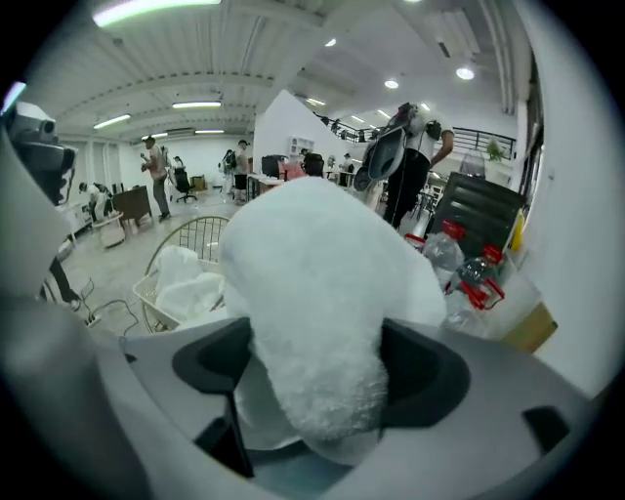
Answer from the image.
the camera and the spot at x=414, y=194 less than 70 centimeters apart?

Nope

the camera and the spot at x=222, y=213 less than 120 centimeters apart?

Nope

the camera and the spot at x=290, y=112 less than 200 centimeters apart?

Nope

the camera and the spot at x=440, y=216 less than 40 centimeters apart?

Nope

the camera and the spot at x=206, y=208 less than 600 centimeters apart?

Yep

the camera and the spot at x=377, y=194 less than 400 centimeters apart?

Yep

